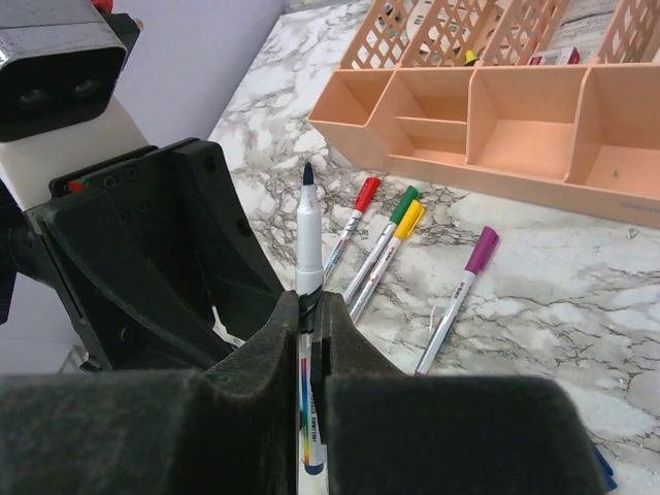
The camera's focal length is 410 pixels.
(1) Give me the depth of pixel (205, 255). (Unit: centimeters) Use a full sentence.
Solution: The estimated depth of pixel (205, 255) from the camera is 19.7 centimeters.
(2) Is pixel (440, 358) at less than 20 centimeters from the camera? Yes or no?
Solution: No.
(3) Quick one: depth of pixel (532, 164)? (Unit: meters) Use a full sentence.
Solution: The z-distance from the camera to pixel (532, 164) is 0.322 meters.
